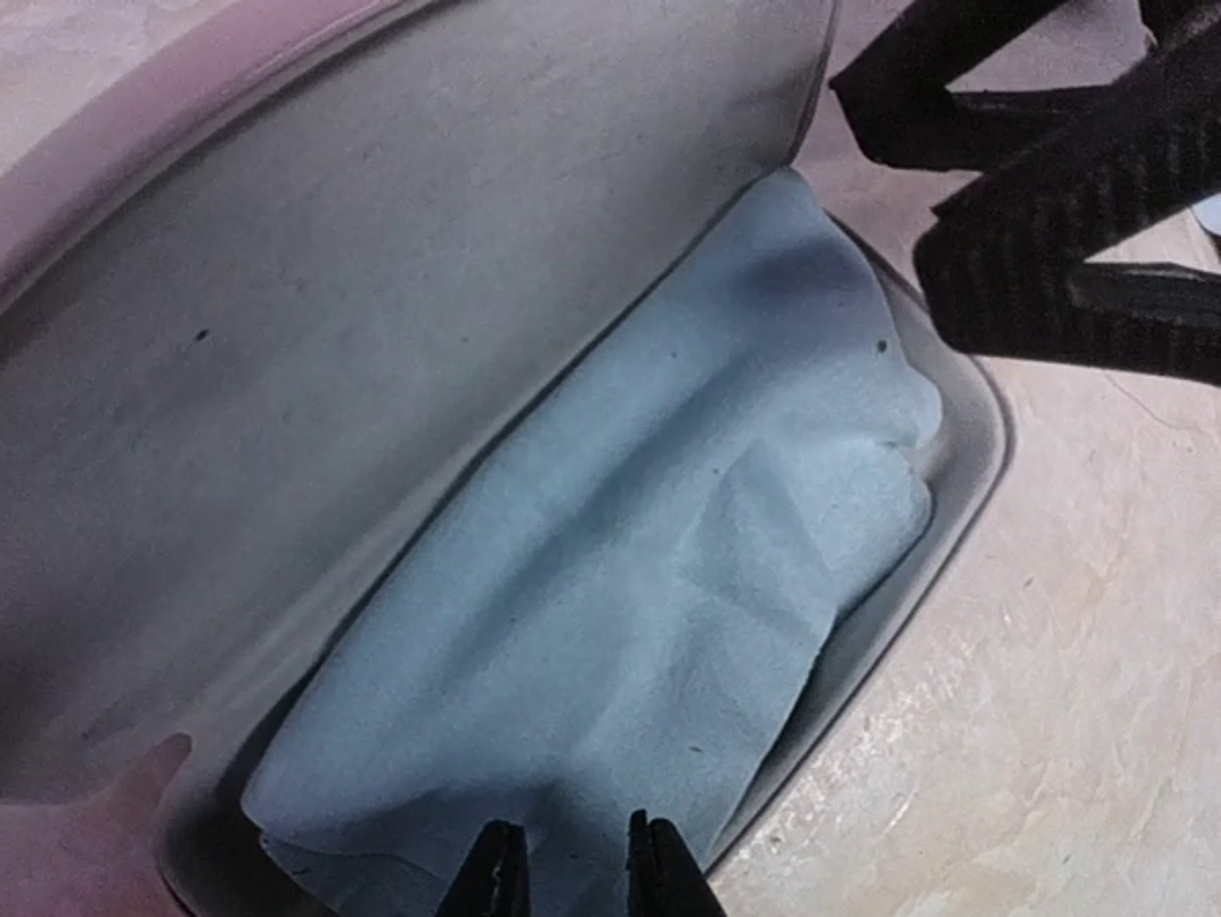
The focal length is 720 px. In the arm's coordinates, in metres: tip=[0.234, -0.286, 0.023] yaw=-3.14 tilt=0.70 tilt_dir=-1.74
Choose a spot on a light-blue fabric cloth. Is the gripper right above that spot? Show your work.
Light-blue fabric cloth: at (589, 652)
Where the gripper would land: (572, 839)
Gap right in the image ≈ 0.002 m
Gap up in the image ≈ 0.029 m
Image right, in the arm's axes = (cos(yaw), sin(yaw)) = (cos(-3.14), sin(-3.14)) = (-1.000, -0.002)
Image up, in the arm's axes = (-sin(yaw), cos(yaw)) = (0.002, -1.000)
Move = gap right * image right + gap up * image up = 0.002 * (-1.000, -0.002) + 0.029 * (0.002, -1.000) = (-0.002, -0.029) m
Target = tip + move = (0.234, -0.286) + (-0.002, -0.029) = (0.232, -0.315) m
Length of the move = sqrt((-0.002)^2 + (-0.029)^2) = 0.029 m
Lined up (within 0.02 m)? 0.029 >= 0.02, so no
